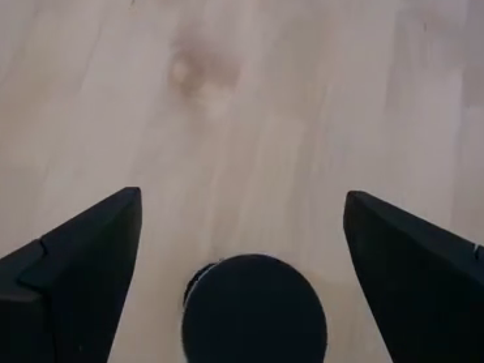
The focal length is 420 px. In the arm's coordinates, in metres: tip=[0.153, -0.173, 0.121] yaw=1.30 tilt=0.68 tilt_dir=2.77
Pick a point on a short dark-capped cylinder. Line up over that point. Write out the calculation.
Short dark-capped cylinder: at (251, 308)
Going straight down, the gripper lands at: (201, 245)
Gap right in the picture ≈ 0.008 m
Gap up in the picture ≈ -0.027 m
Picture right, in the arm's axes = (cos(yaw), sin(yaw)) = (cos(1.30), sin(1.30)) = (0.267, 0.964)
Picture up, in the arm's axes = (-sin(yaw), cos(yaw)) = (-0.964, 0.267)
Move = gap right × picture right + gap up × picture up = 0.008 × (0.267, 0.964) + (-0.027) × (-0.964, 0.267) = (0.028, 0.001) m
Goal = tip + move = (0.153, -0.173) + (0.028, 0.001) = (0.181, -0.172) m
Distance to move = √(0.028² + 0.001²) = 0.028 m
Lined up before the move (within 0.02 m)? 0.028 ≥ 0.02, so no
